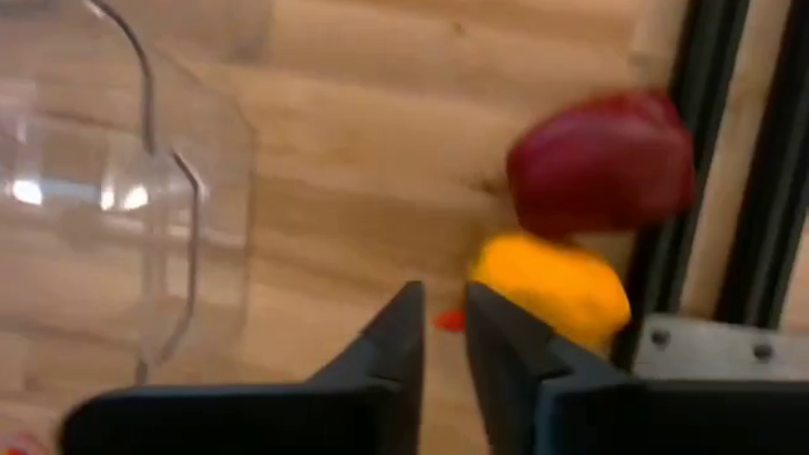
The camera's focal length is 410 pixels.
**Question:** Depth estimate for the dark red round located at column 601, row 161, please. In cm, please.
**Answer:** approximately 18.6 cm

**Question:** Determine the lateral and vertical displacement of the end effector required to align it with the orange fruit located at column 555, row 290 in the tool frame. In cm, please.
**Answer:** 5.9 cm to the right; 4.3 cm down

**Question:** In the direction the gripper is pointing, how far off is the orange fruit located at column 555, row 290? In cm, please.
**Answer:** approximately 8.2 cm

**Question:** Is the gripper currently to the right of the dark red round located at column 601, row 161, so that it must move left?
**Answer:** no

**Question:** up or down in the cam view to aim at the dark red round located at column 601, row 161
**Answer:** up

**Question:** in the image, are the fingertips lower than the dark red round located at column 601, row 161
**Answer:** yes

